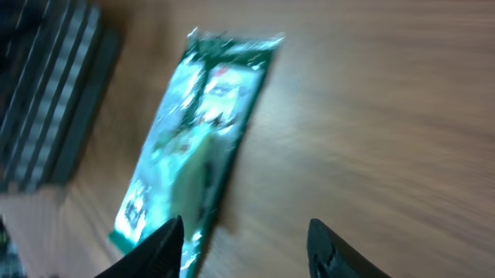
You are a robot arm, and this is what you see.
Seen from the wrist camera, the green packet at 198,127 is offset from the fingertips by 5.3 cm left.
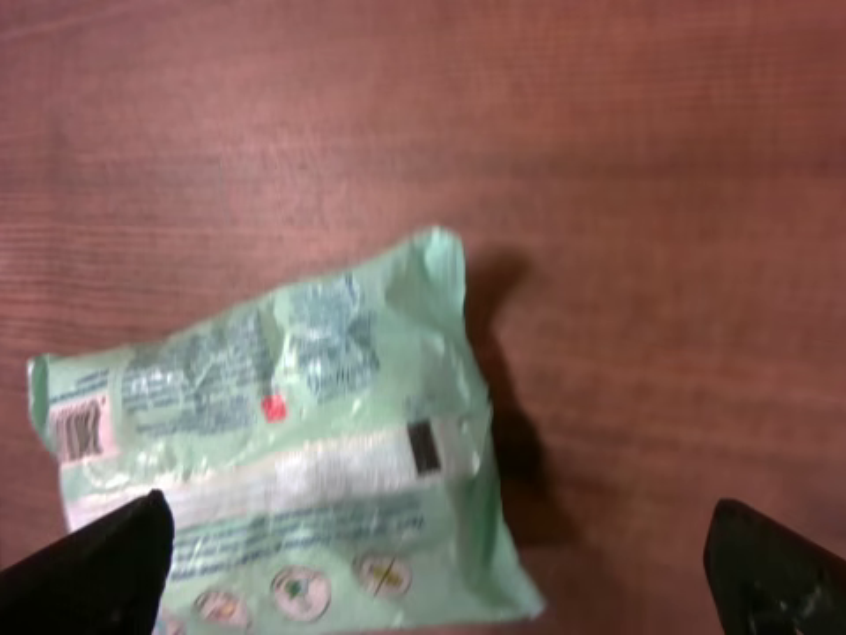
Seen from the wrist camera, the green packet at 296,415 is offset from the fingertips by 2.9 cm left.
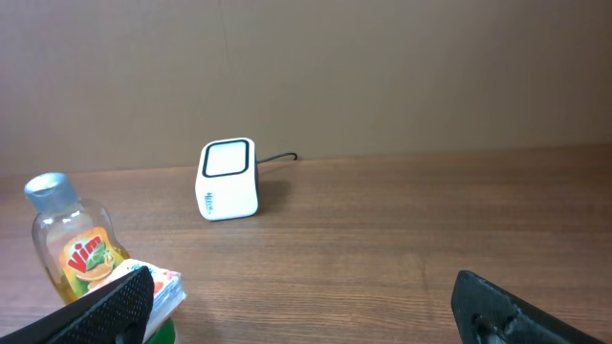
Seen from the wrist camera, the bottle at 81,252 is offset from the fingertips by 20.0 cm left.
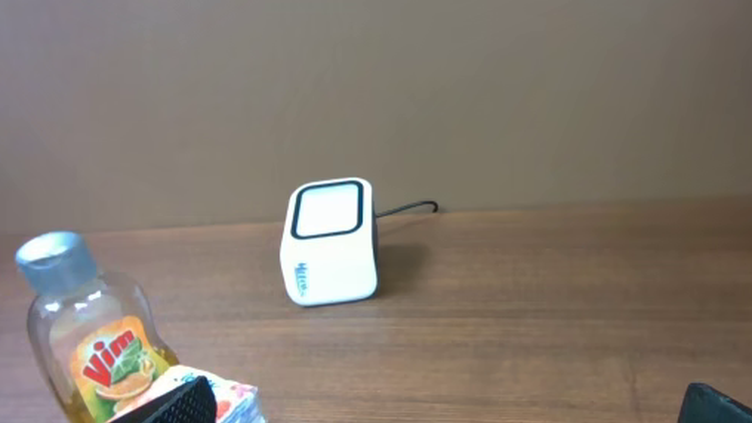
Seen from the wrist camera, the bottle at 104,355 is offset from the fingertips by 20.0 cm left.
